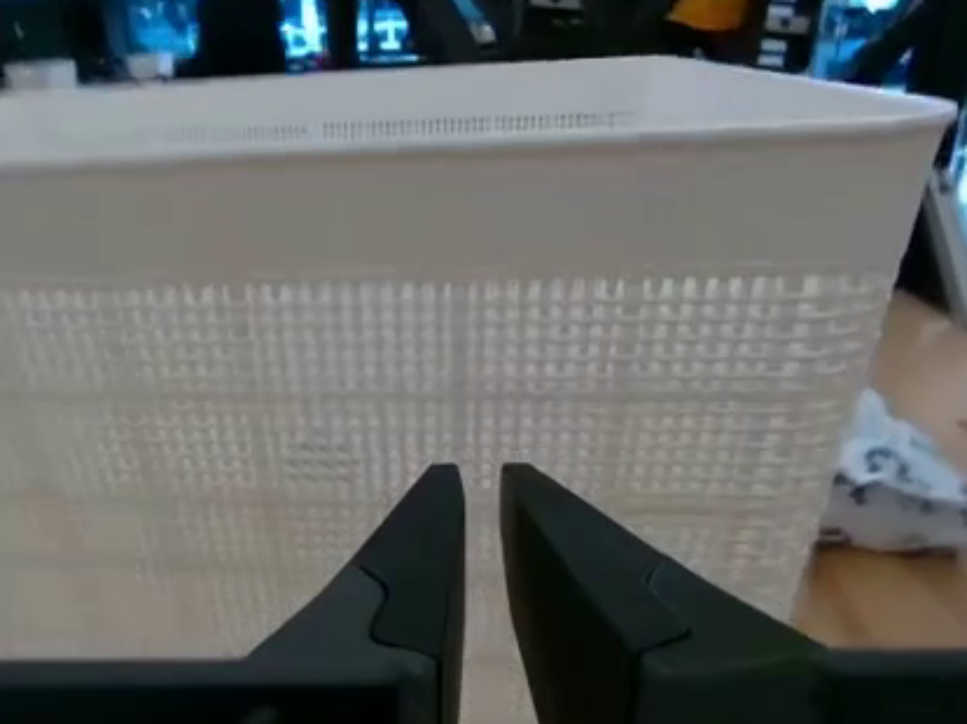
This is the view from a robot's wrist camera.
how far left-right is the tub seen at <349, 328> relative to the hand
2.1 cm left
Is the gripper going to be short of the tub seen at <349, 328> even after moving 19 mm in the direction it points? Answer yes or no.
Yes
